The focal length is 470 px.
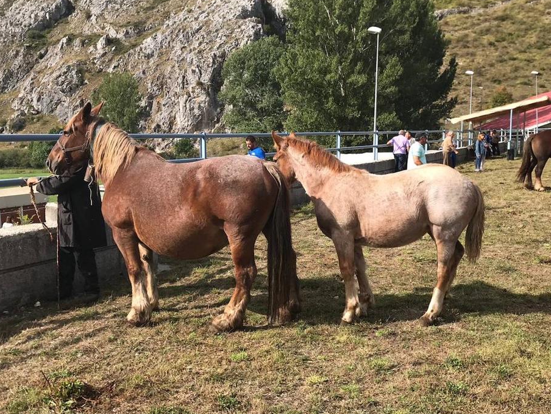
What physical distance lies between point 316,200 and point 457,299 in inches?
76.9

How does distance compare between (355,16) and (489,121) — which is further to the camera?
(489,121)

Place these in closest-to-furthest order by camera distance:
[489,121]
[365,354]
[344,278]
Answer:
[365,354] < [344,278] < [489,121]

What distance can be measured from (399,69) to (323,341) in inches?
1180

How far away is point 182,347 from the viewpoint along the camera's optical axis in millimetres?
3891

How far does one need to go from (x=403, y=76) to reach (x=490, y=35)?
5565cm

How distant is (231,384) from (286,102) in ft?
112

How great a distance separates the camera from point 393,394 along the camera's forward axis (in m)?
3.14

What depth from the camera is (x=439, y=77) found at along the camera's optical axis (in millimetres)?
36497

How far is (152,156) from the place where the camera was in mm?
4492

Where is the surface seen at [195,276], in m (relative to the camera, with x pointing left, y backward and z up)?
(1.04, -6.02, -0.90)

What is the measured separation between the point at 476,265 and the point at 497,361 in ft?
9.77

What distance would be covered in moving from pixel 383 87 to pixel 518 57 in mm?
48864

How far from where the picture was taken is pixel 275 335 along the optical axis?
412 centimetres

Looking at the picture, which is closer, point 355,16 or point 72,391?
point 72,391

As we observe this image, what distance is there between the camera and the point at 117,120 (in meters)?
71.8

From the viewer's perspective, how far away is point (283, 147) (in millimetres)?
4909

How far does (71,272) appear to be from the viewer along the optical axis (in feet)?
16.7

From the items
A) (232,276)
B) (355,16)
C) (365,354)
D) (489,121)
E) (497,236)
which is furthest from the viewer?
(489,121)

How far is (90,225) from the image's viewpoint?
5005mm

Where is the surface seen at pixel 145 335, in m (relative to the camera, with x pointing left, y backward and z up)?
(1.16, -4.13, -1.15)

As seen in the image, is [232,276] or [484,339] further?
[232,276]

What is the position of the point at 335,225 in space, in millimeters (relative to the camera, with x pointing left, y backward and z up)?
(-555, -4401, -168)
